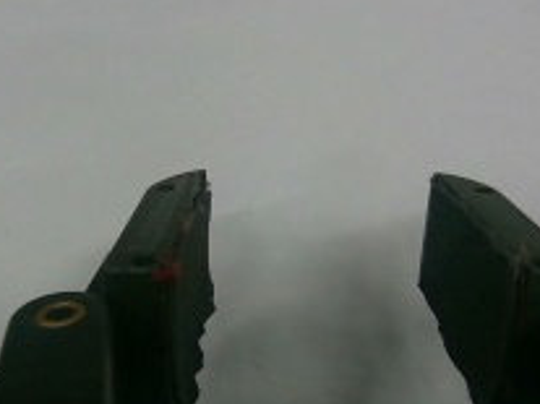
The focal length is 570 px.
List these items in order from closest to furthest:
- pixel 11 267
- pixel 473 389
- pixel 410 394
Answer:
pixel 473 389 → pixel 410 394 → pixel 11 267

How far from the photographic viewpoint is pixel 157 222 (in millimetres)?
84

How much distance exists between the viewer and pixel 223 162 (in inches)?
5.74

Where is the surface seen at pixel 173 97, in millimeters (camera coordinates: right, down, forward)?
(-27, -29, 160)

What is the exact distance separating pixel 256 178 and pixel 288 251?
2.2 centimetres

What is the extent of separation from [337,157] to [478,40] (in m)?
0.062

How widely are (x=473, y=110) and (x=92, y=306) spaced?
4.66 inches

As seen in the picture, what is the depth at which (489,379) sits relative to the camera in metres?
0.075

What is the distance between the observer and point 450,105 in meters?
0.153

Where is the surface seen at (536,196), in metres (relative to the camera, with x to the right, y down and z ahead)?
(0.064, -0.001, 0.135)

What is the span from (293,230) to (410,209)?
0.093 feet

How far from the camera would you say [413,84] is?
158 millimetres

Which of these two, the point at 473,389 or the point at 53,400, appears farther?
the point at 473,389

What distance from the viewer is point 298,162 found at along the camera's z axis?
0.145 meters

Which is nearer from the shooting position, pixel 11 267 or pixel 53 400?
pixel 53 400

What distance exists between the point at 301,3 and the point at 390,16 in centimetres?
2.8

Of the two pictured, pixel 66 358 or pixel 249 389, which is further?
pixel 249 389

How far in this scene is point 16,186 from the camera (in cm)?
14.5

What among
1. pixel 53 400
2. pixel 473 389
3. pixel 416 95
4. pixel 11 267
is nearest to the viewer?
pixel 53 400

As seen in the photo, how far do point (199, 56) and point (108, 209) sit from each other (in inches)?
2.27

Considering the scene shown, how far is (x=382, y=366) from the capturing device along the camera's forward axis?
115 mm

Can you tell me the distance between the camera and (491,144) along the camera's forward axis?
0.475ft

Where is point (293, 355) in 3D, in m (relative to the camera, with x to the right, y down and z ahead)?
(0.005, 0.032, 0.117)
